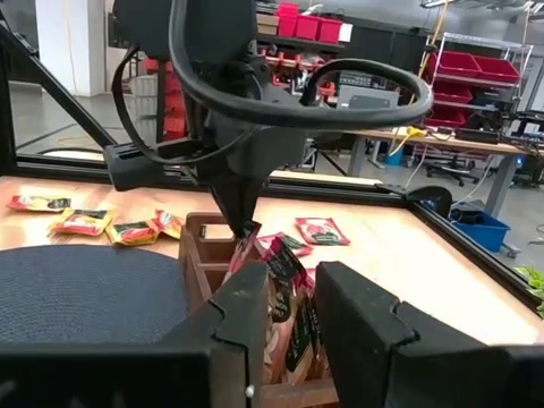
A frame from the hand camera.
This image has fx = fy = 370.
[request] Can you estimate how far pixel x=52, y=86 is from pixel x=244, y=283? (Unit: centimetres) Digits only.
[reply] 59.4
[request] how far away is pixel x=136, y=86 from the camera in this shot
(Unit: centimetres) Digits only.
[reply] 263.7
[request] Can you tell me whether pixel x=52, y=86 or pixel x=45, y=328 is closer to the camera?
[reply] pixel x=45, y=328
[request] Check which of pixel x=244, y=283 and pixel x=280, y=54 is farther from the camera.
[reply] pixel x=280, y=54
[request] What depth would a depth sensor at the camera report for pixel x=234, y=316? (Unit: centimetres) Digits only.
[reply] 6.7
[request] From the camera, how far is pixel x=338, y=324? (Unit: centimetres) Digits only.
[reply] 8.4
